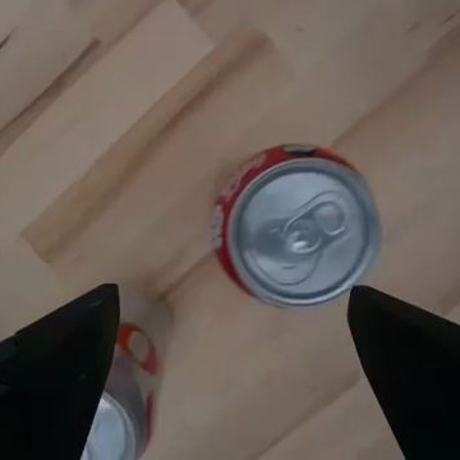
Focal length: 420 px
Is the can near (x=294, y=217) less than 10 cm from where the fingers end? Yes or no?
yes
